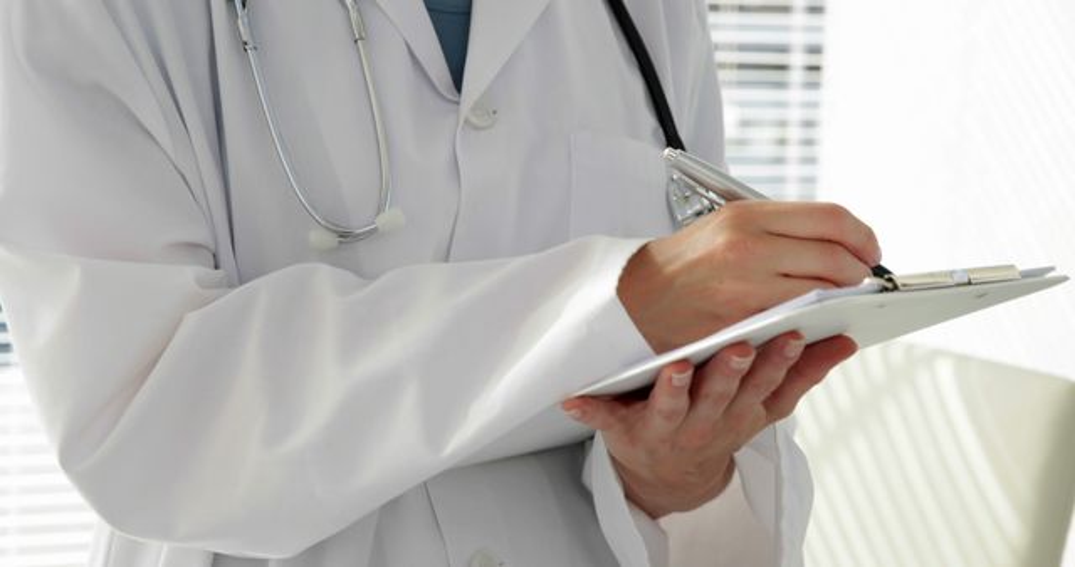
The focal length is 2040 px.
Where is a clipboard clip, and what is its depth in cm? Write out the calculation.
Pixel: (949, 279)
Opposite edges: (869, 279), (1020, 272)
Size in pixels = √((1020 − 869)² + (279 − 272)²) = 151 px
Actual size ≈ 6.8 cm
Distance from the camera = focal length × actual size ÷ size in pixels = 2040 × 6.8 ÷ 151 = 91.9 cm
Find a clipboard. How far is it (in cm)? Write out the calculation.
Pixel: (812, 321)
Opposite edges: (464, 462), (1064, 275)
Size in pixels = √((1064 − 464)² + (462 − 275)²) = 628 px
Actual size ≈ 28.5 cm
Distance from the camera = focal length × actual size ÷ size in pixels = 2040 × 28.5 ÷ 628 = 92.6 cm
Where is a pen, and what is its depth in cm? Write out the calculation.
Pixel: (723, 187)
Opposite edges: (664, 155), (891, 275)
Size in pixels = √((891 − 664)² + (275 − 155)²) = 257 px
Actual size ≈ 13.3 cm
Distance from the camera = focal length × actual size ÷ size in pixels = 2040 × 13.3 ÷ 257 = 105.6 cm
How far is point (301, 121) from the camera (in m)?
1.101
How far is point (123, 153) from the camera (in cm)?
104.0
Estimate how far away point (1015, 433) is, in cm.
141.8
